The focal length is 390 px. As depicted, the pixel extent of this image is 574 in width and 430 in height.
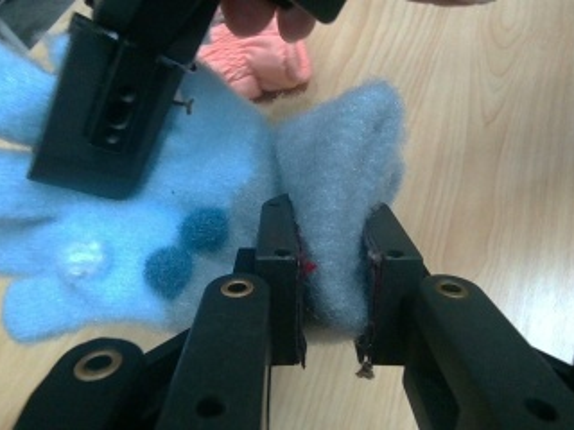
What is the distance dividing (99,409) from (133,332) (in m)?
0.210

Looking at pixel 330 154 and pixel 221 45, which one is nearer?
pixel 330 154

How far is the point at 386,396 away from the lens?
0.637ft

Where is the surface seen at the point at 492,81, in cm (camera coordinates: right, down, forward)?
(14.7, -9.6, 27.8)

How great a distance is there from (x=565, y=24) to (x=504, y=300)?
0.227m

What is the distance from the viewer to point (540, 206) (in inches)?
8.89

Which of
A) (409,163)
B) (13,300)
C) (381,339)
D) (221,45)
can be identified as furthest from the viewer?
(221,45)

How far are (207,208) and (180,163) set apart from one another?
0.020 meters

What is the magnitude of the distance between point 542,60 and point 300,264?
0.294 m

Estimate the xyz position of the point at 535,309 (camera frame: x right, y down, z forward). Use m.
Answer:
(0.128, 0.049, 0.200)

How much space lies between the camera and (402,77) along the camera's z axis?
297mm

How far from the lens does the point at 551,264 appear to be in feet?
0.685

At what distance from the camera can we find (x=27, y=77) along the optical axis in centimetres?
8.8

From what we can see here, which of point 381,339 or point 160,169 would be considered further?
point 160,169

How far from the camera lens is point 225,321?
62mm

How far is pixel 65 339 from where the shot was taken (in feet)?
0.815

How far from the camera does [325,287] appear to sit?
8.3cm

